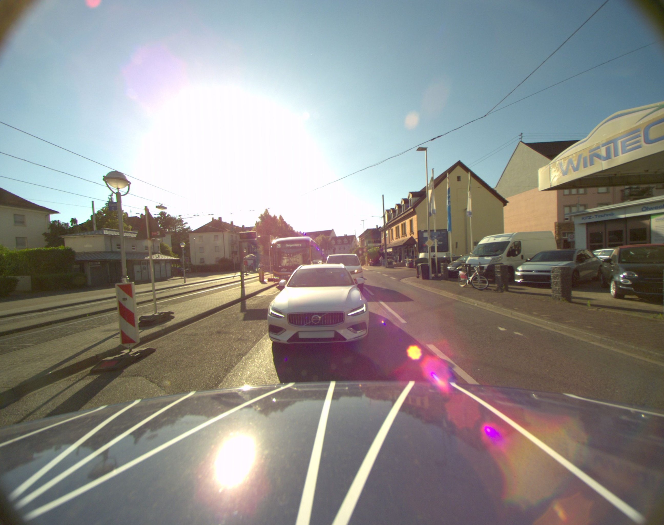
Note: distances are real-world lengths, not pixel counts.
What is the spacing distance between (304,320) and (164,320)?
15.7ft

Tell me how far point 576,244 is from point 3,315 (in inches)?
1309

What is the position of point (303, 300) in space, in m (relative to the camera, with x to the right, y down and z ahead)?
(-0.57, 0.67, 4.38)

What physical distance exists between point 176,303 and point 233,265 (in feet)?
147

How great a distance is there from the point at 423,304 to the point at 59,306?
17010 mm

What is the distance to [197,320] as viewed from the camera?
681 cm

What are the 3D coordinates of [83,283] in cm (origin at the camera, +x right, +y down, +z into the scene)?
(-2260, 167, 2106)

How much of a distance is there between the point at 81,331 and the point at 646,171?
17791 mm

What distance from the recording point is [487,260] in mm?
11544

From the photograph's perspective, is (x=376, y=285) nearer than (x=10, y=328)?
No

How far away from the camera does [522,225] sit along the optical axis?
35.1 m

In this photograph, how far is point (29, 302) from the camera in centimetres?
1404

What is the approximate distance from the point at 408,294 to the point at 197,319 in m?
8.44

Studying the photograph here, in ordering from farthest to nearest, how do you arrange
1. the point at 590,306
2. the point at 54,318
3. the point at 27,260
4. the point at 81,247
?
the point at 81,247 → the point at 27,260 → the point at 54,318 → the point at 590,306

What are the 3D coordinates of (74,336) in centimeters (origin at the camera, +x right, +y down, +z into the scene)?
(-682, 189, 614)

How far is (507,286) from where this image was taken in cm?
892

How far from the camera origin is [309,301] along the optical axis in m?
4.19

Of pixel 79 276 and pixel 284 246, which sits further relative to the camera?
pixel 79 276

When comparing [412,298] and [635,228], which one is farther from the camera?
[635,228]

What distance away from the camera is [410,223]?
32.1m

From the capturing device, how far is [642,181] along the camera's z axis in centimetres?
821

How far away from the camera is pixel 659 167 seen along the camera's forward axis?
705cm

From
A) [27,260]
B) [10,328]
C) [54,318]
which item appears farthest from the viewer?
[27,260]
